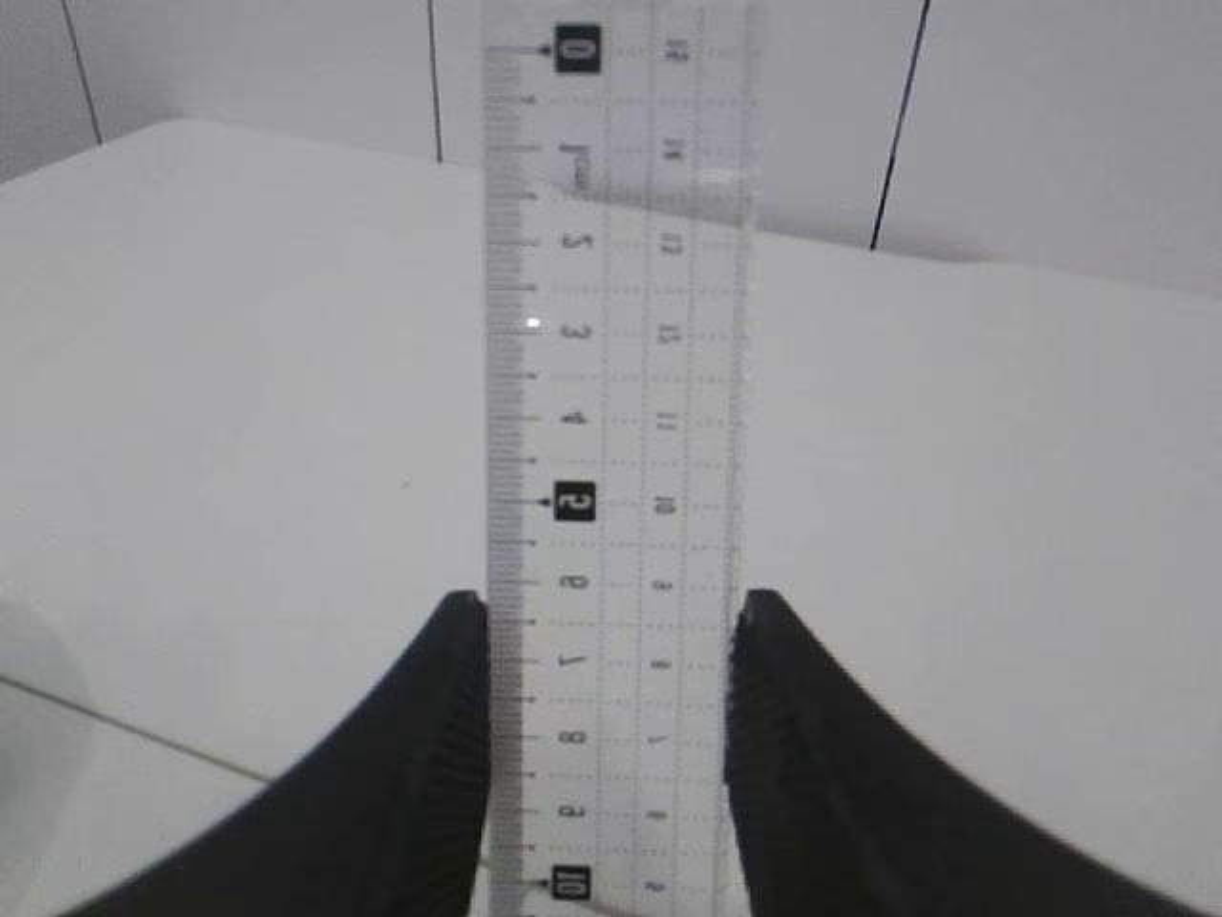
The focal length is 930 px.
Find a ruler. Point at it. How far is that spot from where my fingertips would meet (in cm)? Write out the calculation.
Where the fingertips would meet: at (605, 619), depth ≈ 12.1 cm
Ruler: at (617, 104), depth ≈ 10.5 cm
Forward = object depth - fingertip depth = 10.5 - 12.1 = -1.6 cm
Right of the fingertips ≈ 0.2 cm
Down from the fingertips ≈ -6.1 cm
Straight-line distance = sqrt(forward^2 + right^2 + down^2) = sqrt((-1.6)^2 + 0.2^2 + (-6.1)^2) = 6.3 cm
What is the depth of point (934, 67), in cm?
67.6
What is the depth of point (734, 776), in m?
0.111
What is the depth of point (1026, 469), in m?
0.510
